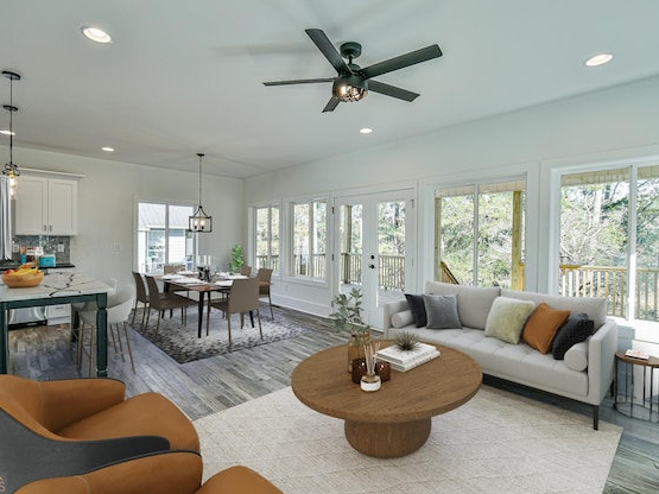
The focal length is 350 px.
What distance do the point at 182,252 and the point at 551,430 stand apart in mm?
6699

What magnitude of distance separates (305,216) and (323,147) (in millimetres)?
1633

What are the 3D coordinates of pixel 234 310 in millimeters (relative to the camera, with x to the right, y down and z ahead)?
(-1222, 808, 4374)

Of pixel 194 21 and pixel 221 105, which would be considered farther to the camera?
pixel 221 105

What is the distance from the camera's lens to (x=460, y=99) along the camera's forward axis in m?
3.60

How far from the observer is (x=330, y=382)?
222 centimetres

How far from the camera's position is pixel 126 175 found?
6315 millimetres

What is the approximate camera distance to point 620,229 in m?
3.59

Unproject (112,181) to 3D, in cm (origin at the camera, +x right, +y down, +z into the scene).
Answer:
(-400, -121, 615)

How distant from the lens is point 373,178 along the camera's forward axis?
5405 mm

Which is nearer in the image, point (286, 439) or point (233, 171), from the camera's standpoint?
point (286, 439)

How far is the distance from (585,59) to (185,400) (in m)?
4.26

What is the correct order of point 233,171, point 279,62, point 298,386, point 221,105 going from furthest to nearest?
point 233,171, point 221,105, point 279,62, point 298,386

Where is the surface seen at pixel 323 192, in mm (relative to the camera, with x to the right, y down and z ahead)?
(-123, -965, 6183)

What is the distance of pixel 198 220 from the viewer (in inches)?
226

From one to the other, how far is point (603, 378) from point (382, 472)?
189cm

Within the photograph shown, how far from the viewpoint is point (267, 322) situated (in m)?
5.57

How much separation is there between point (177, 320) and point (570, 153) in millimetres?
5711

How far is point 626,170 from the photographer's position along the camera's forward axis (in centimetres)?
355

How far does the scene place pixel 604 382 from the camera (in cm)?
278

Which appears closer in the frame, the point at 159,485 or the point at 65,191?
the point at 159,485

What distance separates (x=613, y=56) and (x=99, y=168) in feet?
23.2

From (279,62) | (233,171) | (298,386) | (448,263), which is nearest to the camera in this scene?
(298,386)
